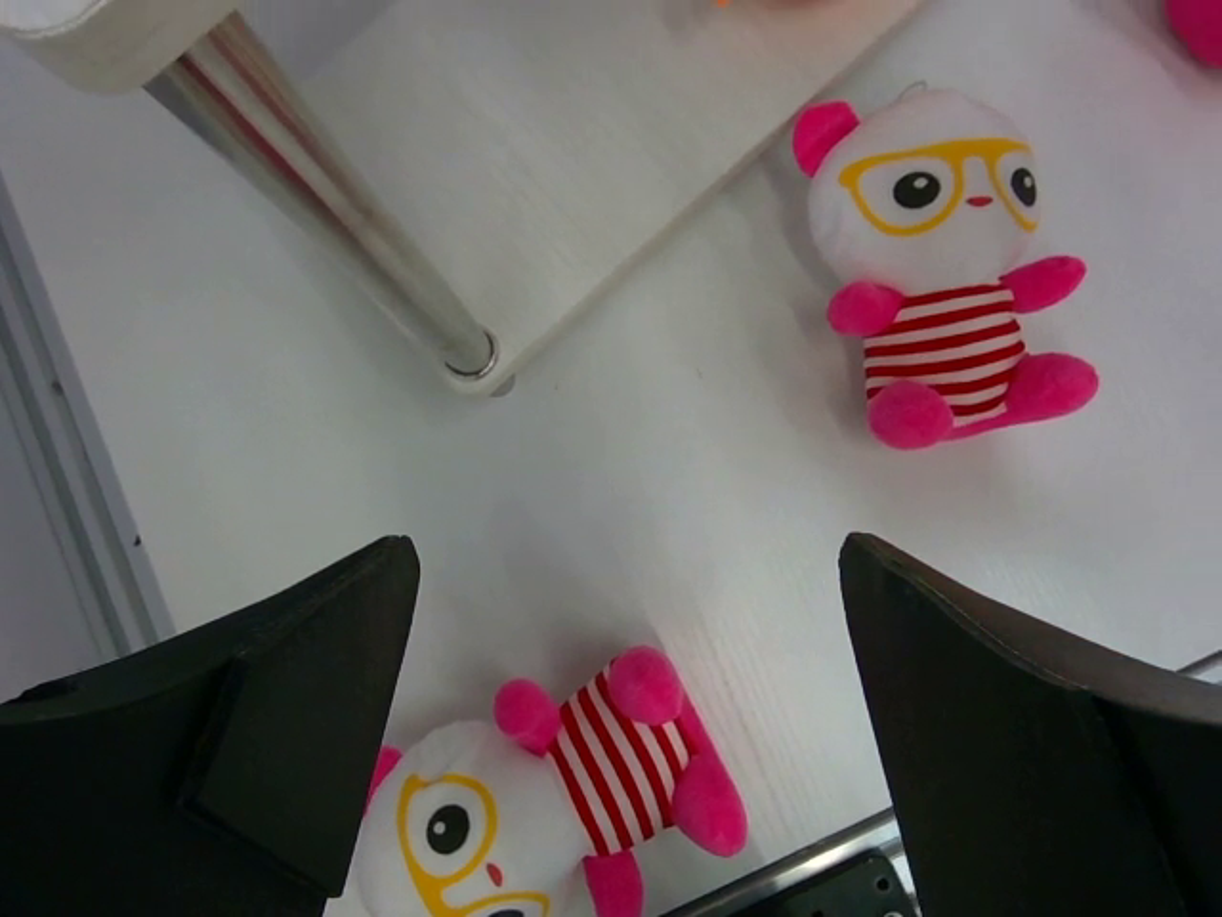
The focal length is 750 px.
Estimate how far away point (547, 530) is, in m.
0.442
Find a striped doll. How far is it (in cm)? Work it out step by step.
Location: (923, 190)
Edge pixels: (914, 92), (985, 430)
Span in the image = sqrt((985 - 914)^2 + (430 - 92)^2) = 345 px
Physical span: about 18.3 cm
Distance = focal length * physical span / span in the image = 750 * 18.3 / 345 = 39.8 cm
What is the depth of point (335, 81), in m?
0.407
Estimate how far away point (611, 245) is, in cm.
39.3
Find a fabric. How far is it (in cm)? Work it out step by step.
Location: (621, 765)
Edge pixels: (586, 687), (659, 830)
Span in the image = sqrt((659 - 586)^2 + (830 - 687)^2) = 161 px
Physical span: about 7.9 cm
Distance = focal length * physical span / span in the image = 750 * 7.9 / 161 = 36.8 cm
